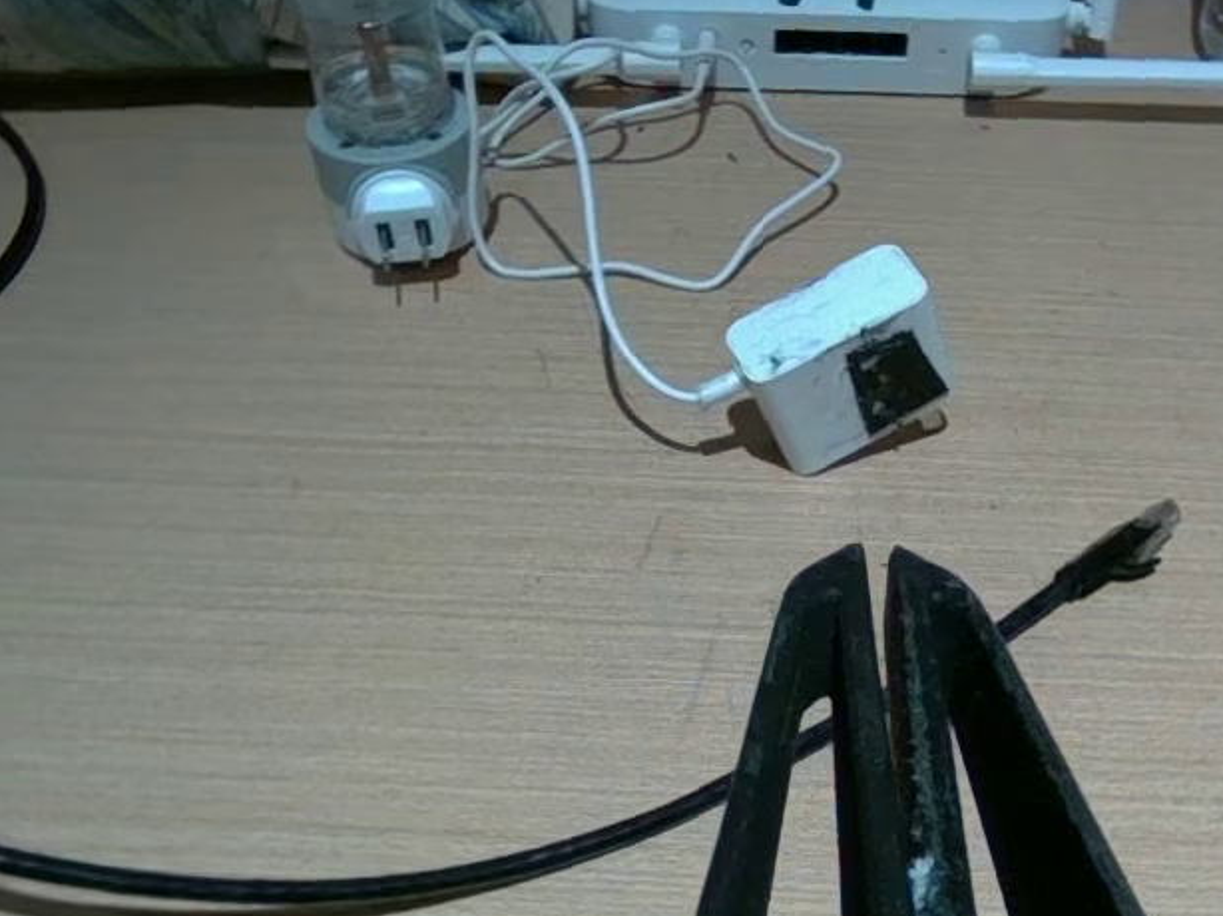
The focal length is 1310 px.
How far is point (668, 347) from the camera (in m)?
0.443
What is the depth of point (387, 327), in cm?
45.2
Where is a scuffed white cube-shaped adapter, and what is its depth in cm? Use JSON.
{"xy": [837, 351], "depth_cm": 38.0}
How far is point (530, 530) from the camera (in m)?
0.389
